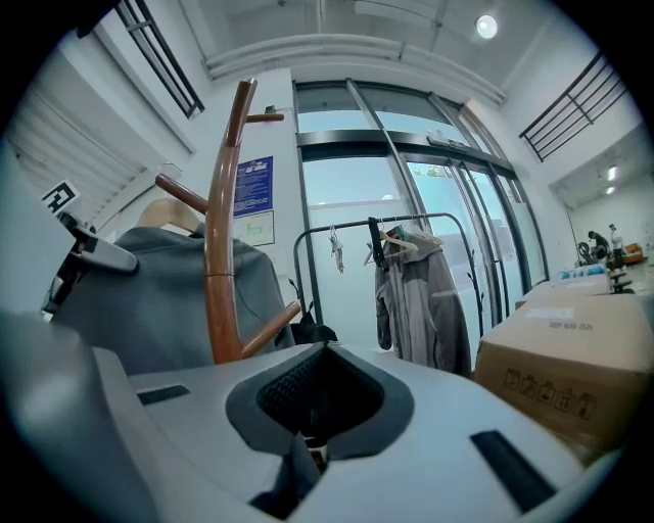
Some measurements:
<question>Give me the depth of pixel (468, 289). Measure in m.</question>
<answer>1.122 metres</answer>
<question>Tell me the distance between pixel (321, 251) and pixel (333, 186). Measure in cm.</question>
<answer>64.0 centimetres</answer>
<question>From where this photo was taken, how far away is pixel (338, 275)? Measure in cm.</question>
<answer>110.1 centimetres</answer>
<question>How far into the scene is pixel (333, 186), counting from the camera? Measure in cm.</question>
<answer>129.5 centimetres</answer>
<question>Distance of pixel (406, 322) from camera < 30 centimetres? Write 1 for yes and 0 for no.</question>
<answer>0</answer>
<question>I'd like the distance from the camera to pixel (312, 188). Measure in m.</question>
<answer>1.289 metres</answer>
